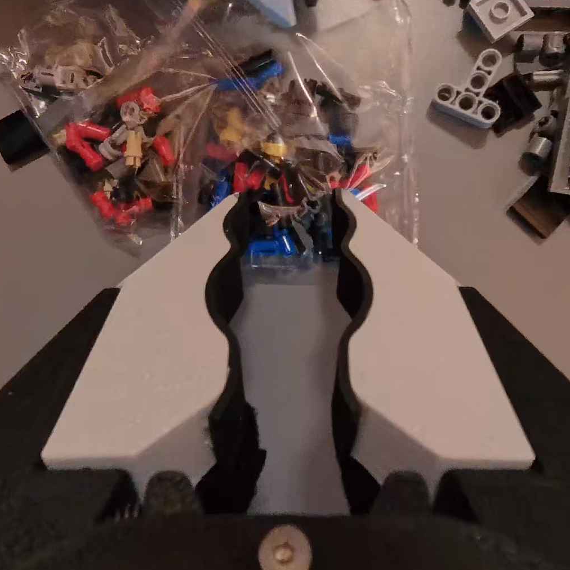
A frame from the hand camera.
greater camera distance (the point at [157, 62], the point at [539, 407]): point at [157, 62]
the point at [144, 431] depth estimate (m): 0.069
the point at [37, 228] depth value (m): 0.168
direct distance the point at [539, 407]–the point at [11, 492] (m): 0.076
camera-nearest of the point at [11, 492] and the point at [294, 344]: point at [11, 492]
